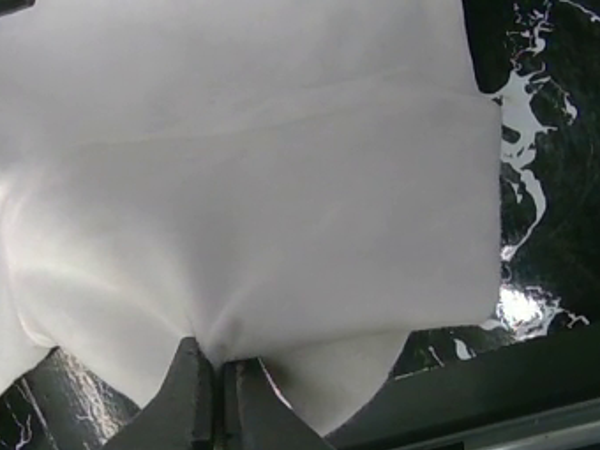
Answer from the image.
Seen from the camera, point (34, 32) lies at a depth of 31.4 centimeters.
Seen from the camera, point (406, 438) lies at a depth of 32.6 centimeters.
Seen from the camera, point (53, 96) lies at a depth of 31.3 centimeters.
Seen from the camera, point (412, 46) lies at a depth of 28.4 centimeters.
